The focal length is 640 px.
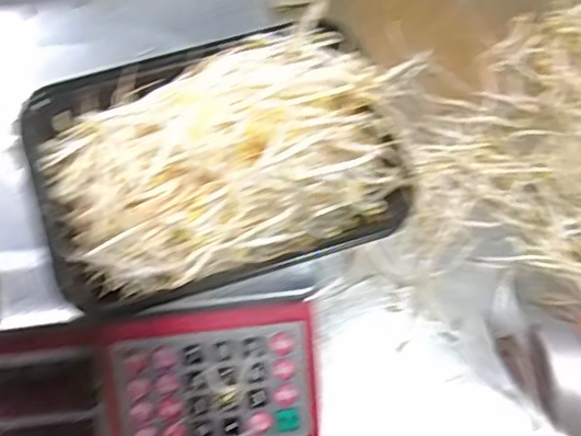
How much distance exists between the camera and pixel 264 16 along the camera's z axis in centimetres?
41.0

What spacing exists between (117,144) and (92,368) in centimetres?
15.3

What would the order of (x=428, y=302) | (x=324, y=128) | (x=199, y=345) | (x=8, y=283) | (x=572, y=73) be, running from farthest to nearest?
1. (x=572, y=73)
2. (x=428, y=302)
3. (x=199, y=345)
4. (x=8, y=283)
5. (x=324, y=128)

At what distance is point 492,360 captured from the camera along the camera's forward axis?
18.47 inches

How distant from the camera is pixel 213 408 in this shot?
1.280ft

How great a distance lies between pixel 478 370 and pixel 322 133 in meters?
0.255

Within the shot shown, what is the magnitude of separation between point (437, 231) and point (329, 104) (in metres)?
0.215

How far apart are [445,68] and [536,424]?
0.278 meters

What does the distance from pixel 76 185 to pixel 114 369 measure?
132mm

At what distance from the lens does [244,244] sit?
0.310m

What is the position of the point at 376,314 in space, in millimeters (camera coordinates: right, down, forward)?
(61, 70, 468)

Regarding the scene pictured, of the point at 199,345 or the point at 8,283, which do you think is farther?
the point at 199,345

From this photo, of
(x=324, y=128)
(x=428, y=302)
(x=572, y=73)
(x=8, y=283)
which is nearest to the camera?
(x=324, y=128)

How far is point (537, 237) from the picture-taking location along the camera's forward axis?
1.625 feet

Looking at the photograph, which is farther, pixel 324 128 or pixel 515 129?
pixel 515 129

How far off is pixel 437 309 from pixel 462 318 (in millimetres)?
19

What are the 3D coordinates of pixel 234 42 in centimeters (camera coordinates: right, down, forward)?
(-2.9, -9.0, 33.0)

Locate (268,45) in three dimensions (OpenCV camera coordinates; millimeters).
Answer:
(-12, -88, 330)

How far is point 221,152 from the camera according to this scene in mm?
284

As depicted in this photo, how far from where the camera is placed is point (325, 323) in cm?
46.7

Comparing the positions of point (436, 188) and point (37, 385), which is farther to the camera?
point (436, 188)

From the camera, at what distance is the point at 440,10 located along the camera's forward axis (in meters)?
0.558

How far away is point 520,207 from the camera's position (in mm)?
494
